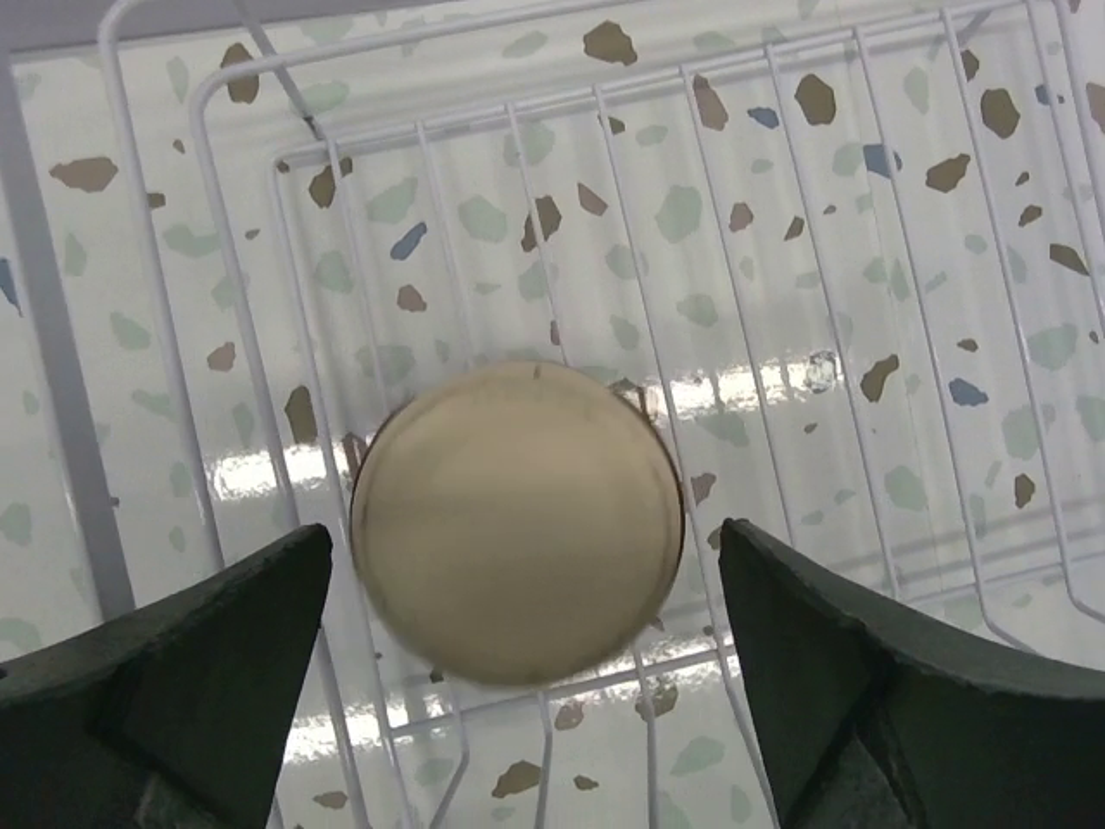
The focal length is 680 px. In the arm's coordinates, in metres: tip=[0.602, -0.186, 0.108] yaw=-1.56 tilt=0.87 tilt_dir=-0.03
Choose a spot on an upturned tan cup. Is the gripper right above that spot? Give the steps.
Upturned tan cup: pixel (520, 546)
Where the gripper would land: (526, 531)
Offset right in the picture: about -0.002 m
Offset up in the picture: about 0.000 m
Picture right, in the arm's axes = (cos(yaw), sin(yaw)) = (cos(-1.56), sin(-1.56)) = (0.011, -1.000)
Picture up, in the arm's axes = (-sin(yaw), cos(yaw)) = (1.000, 0.011)
Move = offset right * picture right + offset up * picture up = -0.002 * (0.011, -1.000) + 0.000 * (1.000, 0.011) = (0.000, 0.002) m
Target = tip + move = (0.602, -0.186) + (0.000, 0.002) = (0.602, -0.184) m
Length of the move = sqrt(0.000^2 + 0.002^2) = 0.002 m
Lined up (within 0.02 m)? 0.002 < 0.02, so yes
